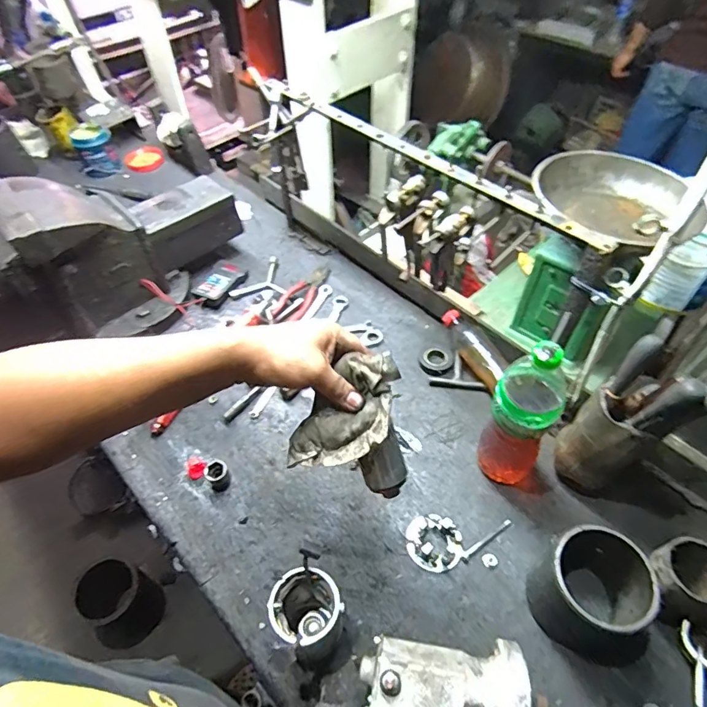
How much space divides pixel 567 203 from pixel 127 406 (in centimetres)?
71.6

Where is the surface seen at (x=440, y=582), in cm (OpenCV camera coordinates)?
(11.4, 29.9, 62.1)

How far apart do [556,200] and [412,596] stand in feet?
2.109

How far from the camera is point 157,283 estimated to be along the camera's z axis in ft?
2.956

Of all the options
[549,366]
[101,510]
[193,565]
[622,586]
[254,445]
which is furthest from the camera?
[101,510]

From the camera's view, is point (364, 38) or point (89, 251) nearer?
point (89, 251)

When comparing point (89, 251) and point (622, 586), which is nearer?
point (622, 586)

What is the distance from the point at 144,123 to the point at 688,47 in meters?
1.857

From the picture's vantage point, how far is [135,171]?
4.111 feet

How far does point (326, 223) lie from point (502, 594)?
0.808 metres

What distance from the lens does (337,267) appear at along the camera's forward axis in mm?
1019

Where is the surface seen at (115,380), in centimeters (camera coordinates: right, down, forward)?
(-20.2, 2.3, 40.5)

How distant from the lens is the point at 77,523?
151.1 centimetres

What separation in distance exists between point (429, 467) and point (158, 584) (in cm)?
106.1

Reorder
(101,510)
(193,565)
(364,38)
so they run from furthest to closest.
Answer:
(101,510) → (364,38) → (193,565)

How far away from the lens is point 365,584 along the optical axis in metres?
0.627

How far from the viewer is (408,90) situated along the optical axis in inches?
47.16

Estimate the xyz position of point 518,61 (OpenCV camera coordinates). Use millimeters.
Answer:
(835, -1479, 2412)

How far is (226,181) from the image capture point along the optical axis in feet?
4.073

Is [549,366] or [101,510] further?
[101,510]

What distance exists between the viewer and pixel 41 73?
44.85 inches

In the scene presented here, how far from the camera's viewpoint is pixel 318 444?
1.576 feet

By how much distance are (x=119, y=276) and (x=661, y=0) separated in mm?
2024
